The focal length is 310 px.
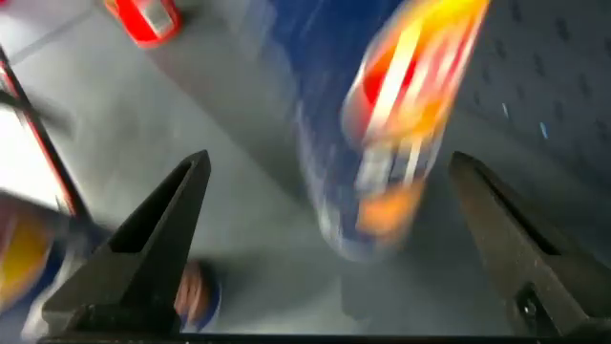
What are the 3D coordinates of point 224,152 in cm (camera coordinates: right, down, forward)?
(-6.8, -1.7, 27.4)

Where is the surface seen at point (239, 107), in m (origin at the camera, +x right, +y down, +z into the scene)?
(-0.060, -0.061, 0.297)

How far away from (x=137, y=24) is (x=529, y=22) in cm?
35.7

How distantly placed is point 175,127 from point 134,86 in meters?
0.09

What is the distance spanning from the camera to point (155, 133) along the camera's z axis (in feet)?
0.99

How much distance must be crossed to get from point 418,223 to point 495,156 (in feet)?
0.26

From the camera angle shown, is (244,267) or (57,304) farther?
(244,267)

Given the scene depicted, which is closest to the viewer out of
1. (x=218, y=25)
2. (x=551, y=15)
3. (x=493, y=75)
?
(x=551, y=15)

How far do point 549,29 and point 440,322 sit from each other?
17.9 centimetres

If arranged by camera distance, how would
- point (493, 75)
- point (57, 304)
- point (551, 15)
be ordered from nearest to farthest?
point (57, 304) < point (551, 15) < point (493, 75)

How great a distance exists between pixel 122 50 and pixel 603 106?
1.486 ft

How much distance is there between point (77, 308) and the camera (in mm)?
63

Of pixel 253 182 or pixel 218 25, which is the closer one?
pixel 253 182

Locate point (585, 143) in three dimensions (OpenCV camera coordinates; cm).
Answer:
(18.2, -1.8, 19.9)

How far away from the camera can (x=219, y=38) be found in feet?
1.15

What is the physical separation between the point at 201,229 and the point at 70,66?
30.6cm

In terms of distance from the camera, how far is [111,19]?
0.42 meters

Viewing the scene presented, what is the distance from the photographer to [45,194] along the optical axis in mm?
293

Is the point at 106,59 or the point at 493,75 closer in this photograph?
the point at 493,75

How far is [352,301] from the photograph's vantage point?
198 mm

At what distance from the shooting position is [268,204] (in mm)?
242

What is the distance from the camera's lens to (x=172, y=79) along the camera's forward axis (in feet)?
1.09

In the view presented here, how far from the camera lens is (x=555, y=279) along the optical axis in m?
0.07
